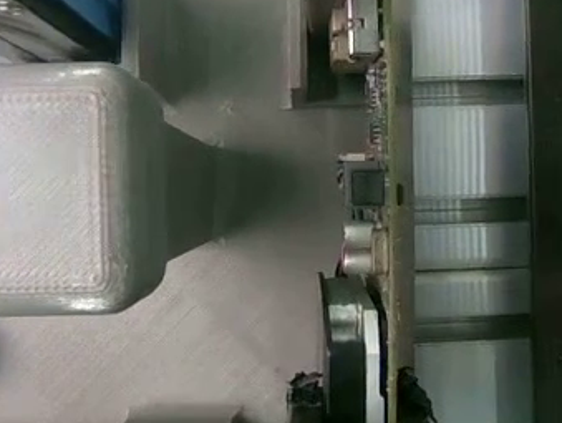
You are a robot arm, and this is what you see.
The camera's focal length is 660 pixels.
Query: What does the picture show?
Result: A close-up view of a green circuit board seen edge-on with electronic components on it, next to a rounded grey plastic part and a ridged silvery surface.
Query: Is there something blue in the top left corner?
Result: Yes, there is.
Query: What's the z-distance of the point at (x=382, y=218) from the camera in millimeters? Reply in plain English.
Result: Along the camera's viewing axis, the point at (x=382, y=218) is 145 mm out.
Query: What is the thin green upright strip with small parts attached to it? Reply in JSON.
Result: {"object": "circuit board"}
